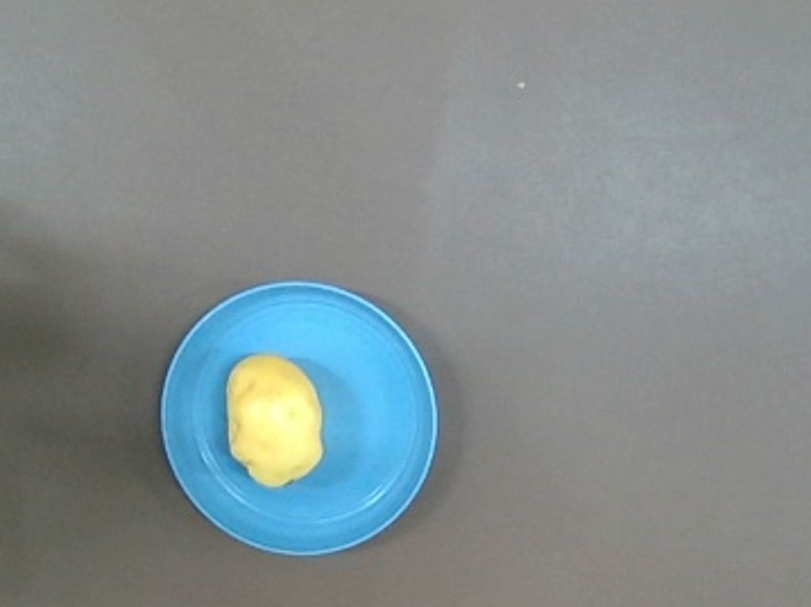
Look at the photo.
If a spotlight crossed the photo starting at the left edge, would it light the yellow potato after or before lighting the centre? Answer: Before
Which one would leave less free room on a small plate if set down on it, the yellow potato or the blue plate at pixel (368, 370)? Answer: The blue plate
